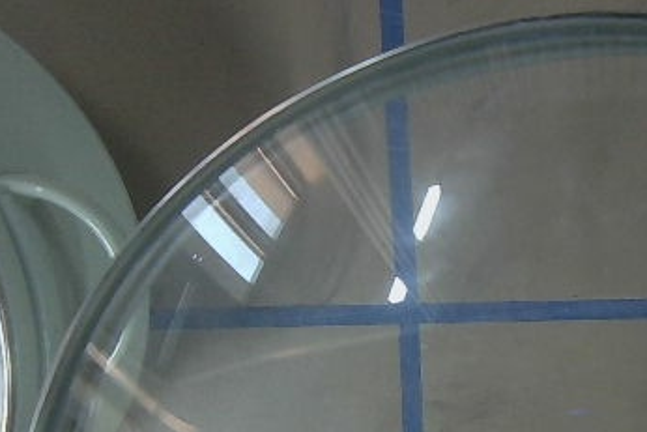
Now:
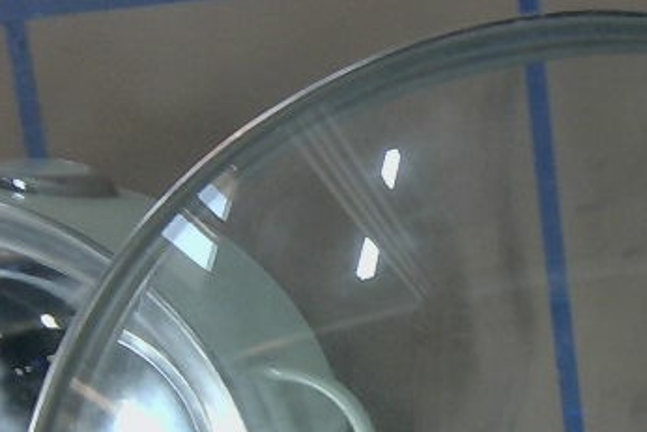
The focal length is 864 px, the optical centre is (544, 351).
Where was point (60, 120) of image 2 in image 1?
out of view
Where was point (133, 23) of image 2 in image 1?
out of view
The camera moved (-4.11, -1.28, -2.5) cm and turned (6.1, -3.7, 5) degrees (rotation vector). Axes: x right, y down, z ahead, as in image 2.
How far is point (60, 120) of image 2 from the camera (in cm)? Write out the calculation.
Same point in image 1: out of view, so can't triangulate
Depth ≈ 40.8 cm
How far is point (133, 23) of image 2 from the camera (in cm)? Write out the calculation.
Same point in image 1: out of view, so can't triangulate
Depth ≈ 40.1 cm
